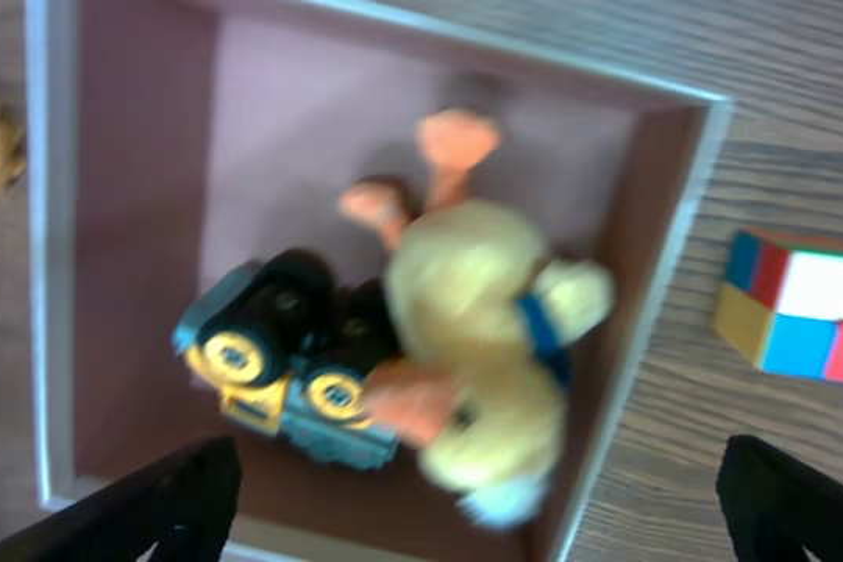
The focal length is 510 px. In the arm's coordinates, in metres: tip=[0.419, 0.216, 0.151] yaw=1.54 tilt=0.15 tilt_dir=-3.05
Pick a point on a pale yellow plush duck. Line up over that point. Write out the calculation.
Pale yellow plush duck: pixel (478, 344)
Going straight down, the gripper lands at: (477, 303)
Error right in the image ≈ 0.000 m
Error up in the image ≈ -0.013 m
Image right, in the arm's axes = (cos(yaw), sin(yaw)) = (cos(1.54), sin(1.54)) = (0.031, 1.000)
Image up, in the arm's axes = (-sin(yaw), cos(yaw)) = (-1.000, 0.031)
Move = error right × image right + error up × image up = 0.000 × (0.031, 1.000) + (-0.013) × (-1.000, 0.031) = (0.013, 0.000) m
New position = tip + move = (0.419, 0.216) + (0.013, 0.000) = (0.432, 0.216) m
Distance to move = √(0.013² + 0.000²) = 0.013 m
Lined up before moving (within 0.02 m)? 0.013 < 0.02, so yes
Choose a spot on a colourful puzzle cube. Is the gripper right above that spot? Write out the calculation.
Colourful puzzle cube: pixel (818, 306)
Going straight down, the gripper lands at: (477, 303)
Error right in the image ≈ 0.129 m
Error up in the image ≈ -0.002 m
Image right, in the arm's axes = (cos(yaw), sin(yaw)) = (cos(1.54), sin(1.54)) = (0.031, 1.000)
Image up, in the arm's axes = (-sin(yaw), cos(yaw)) = (-1.000, 0.031)
Move = error right × image right + error up × image up = 0.129 × (0.031, 1.000) + (-0.002) × (-1.000, 0.031) = (0.006, 0.129) m
New position = tip + move = (0.419, 0.216) + (0.006, 0.129) = (0.425, 0.345) m
Distance to move = √(0.006² + 0.129²) = 0.129 m
Lined up (within 0.02 m)? 0.129 ≥ 0.02, so no
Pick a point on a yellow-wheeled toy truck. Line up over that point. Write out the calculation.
Yellow-wheeled toy truck: pixel (283, 367)
Going straight down, the gripper lands at: (477, 303)
Error right in the image ≈ -0.076 m
Error up in the image ≈ -0.029 m
Image right, in the arm's axes = (cos(yaw), sin(yaw)) = (cos(1.54), sin(1.54)) = (0.031, 1.000)
Image up, in the arm's axes = (-sin(yaw), cos(yaw)) = (-1.000, 0.031)
Move = error right × image right + error up × image up = -0.076 × (0.031, 1.000) + (-0.029) × (-1.000, 0.031) = (0.027, -0.077) m
New position = tip + move = (0.419, 0.216) + (0.027, -0.077) = (0.446, 0.139) m
Distance to move = √(0.027² + (-0.077)²) = 0.082 m
Lined up before moving (within 0.02 m)? 0.082 ≥ 0.02, so no
